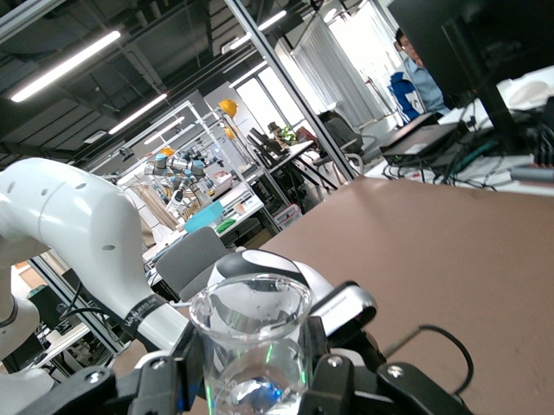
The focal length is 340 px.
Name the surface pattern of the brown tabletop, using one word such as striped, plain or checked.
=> Plain
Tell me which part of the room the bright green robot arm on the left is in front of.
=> The robot arm on the left is white, not bright green, and it is in front of the office and lab area in the background.
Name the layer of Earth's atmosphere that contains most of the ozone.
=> The stratosphere
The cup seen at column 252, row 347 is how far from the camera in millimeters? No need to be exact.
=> Estimated at 133 mm.
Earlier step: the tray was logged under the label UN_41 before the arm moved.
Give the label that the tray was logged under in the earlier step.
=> The tray was logged under the label UN_41.
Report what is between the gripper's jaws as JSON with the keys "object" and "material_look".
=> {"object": "cup", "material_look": "clear, transparent"}
